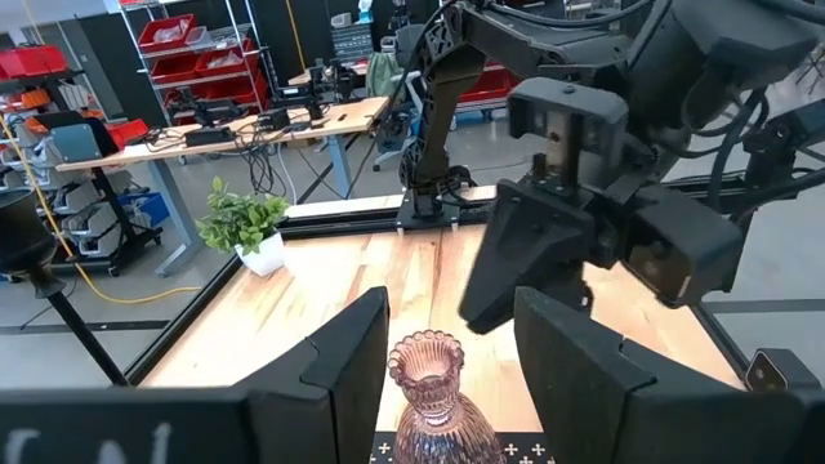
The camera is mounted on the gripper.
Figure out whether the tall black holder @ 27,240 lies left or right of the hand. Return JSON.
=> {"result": "left"}
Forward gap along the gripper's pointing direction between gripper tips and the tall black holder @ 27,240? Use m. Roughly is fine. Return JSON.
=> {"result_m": 0.06}
